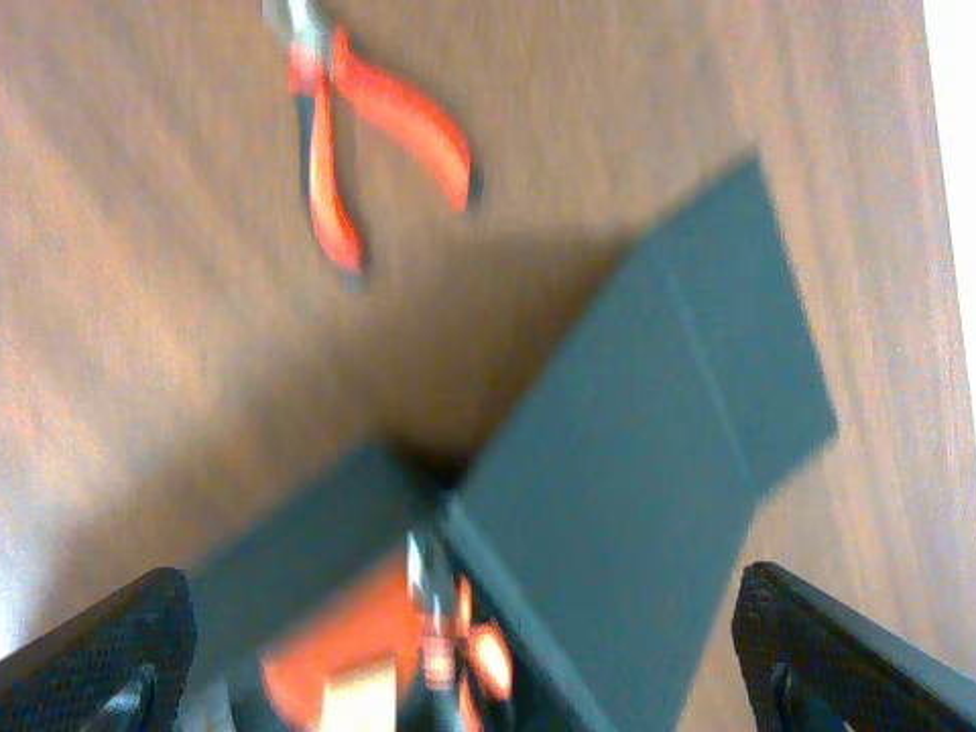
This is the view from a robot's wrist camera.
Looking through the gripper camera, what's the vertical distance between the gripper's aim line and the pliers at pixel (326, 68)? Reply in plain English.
6 cm up.
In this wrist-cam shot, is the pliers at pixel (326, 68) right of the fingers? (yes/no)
no
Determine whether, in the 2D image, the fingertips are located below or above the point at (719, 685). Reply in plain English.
In the 2D image, the fingertips are above the point at (719, 685).
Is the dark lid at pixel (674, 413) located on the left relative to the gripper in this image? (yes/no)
no
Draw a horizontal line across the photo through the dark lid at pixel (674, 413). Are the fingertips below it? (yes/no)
Yes.
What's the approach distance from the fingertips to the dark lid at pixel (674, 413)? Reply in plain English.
23 cm forward.
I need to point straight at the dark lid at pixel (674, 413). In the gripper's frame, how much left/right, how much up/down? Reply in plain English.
Move 11 cm right and 10 cm down.
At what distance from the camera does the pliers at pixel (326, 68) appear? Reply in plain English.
It's 24 cm away.
